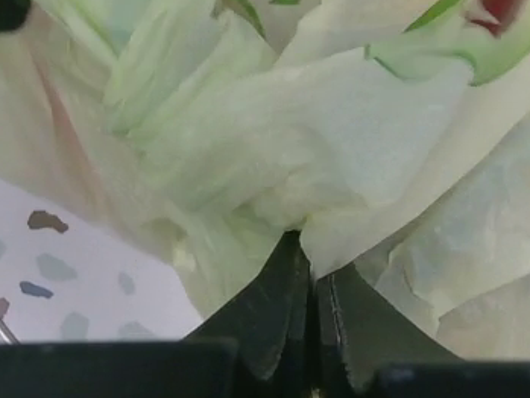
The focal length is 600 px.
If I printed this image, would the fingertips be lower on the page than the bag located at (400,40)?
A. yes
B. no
A
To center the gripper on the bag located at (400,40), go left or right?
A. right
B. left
A
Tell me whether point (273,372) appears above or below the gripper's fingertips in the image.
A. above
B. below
B
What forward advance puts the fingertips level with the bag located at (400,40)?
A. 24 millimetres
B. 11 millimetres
A
